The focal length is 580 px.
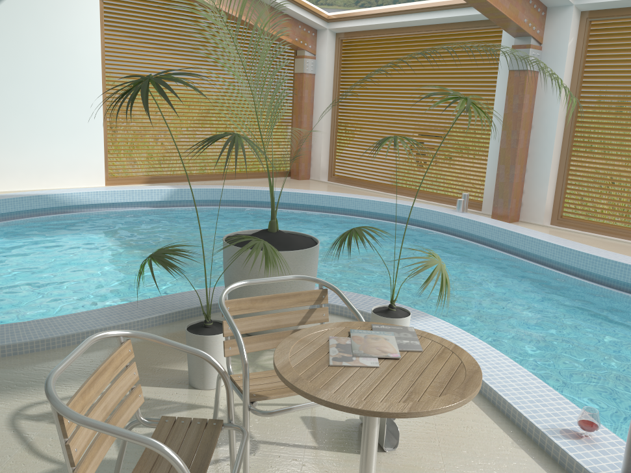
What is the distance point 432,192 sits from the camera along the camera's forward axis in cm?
1051

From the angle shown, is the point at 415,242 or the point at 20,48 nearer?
the point at 415,242

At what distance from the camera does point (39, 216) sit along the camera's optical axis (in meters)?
8.52

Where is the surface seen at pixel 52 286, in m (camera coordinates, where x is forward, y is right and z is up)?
(5.52, -2.52, -0.48)

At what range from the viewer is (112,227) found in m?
8.14

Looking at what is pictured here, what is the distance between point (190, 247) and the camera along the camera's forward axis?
7213mm

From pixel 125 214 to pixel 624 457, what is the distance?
7988 mm

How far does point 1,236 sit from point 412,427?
250 inches

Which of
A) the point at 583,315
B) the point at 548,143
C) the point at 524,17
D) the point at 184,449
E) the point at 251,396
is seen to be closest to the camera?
the point at 184,449

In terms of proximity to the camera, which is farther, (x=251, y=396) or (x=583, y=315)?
(x=583, y=315)

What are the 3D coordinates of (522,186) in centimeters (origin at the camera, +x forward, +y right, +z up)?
(858, 308, 75)

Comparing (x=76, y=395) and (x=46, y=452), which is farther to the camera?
(x=46, y=452)

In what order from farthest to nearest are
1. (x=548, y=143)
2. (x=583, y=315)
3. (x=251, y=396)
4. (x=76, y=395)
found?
(x=548, y=143)
(x=583, y=315)
(x=251, y=396)
(x=76, y=395)

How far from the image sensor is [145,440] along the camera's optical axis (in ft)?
5.16

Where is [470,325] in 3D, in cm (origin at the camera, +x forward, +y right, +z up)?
(506, 137, -78)

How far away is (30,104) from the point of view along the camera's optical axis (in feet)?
29.2

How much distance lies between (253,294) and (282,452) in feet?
4.16

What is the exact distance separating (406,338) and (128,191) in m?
8.03

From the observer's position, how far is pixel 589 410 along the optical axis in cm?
276

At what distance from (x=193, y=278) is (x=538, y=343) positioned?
3375mm

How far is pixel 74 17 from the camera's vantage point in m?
9.06

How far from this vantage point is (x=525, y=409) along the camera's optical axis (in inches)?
117

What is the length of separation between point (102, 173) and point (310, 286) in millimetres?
7112
